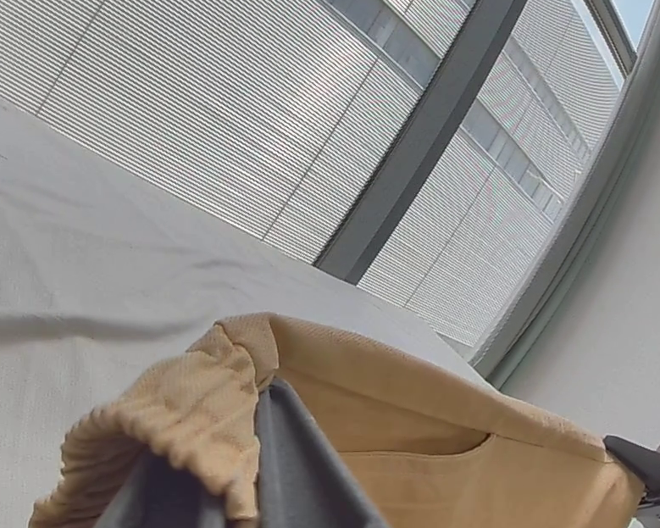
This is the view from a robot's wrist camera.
Q: Work out how far point (394, 79) is from the camera's viewpoint. Answer in meters. Format: JSON
A: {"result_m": 1.36}
Q: What depth would a depth sensor at the camera report for point (519, 314) (meters)? Format: JSON
A: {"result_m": 1.97}
Q: Need depth of point (187, 142) from the camera. Answer in meters. Format: JSON
A: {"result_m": 1.07}
Q: Is point (312, 160) further away from the camera than point (546, 325)? Format: JSON
A: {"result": false}
Q: From the camera, how far is point (478, 82) (meters)? Format: JSON
A: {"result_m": 1.39}
Q: How far does point (568, 23) lie from the point of view of this shot (meters)? Format: JSON
A: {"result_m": 1.61}
Q: Estimate the true distance between point (187, 142) and point (394, 79). Answer in meters. Format: JSON
A: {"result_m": 0.72}
Q: How long would a straight line from point (312, 160) to point (478, 82) be (meters)? Format: JSON
A: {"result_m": 0.64}
